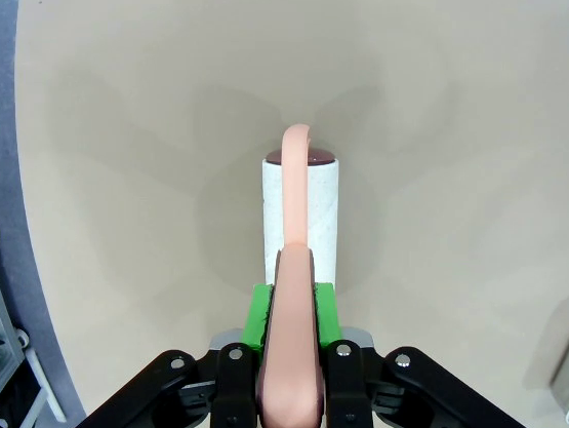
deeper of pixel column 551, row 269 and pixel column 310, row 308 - Pixel column 551, row 269
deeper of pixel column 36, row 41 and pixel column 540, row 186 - Pixel column 540, row 186
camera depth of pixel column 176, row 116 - 216mm
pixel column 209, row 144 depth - 223mm
